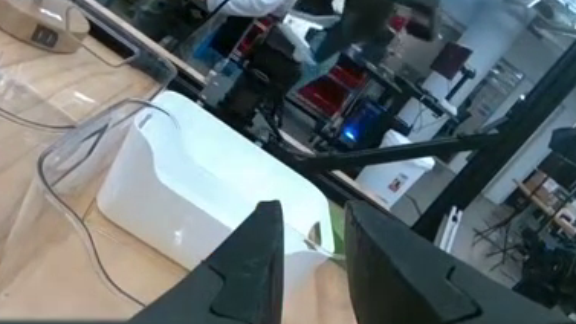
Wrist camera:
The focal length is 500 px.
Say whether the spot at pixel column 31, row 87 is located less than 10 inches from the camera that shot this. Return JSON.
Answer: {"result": false}
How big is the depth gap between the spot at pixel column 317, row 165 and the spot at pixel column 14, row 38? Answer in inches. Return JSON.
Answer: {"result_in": 10.8}
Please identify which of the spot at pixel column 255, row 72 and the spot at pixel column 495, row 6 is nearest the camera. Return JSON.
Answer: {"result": "spot at pixel column 255, row 72"}
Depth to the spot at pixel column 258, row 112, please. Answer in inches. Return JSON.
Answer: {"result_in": 32.2}
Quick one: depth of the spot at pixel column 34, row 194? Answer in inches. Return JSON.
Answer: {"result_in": 8.8}
